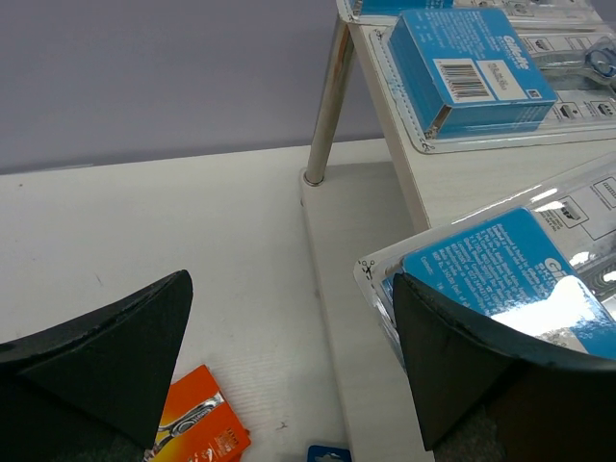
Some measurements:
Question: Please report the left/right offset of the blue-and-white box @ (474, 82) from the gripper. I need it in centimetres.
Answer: Roughly 9.4 centimetres right.

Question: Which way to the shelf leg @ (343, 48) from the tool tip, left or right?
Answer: Right, no doubt.

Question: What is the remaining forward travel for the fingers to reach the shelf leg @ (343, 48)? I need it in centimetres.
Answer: That'd be 25.5 centimetres.

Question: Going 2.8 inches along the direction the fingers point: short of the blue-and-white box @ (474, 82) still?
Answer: yes

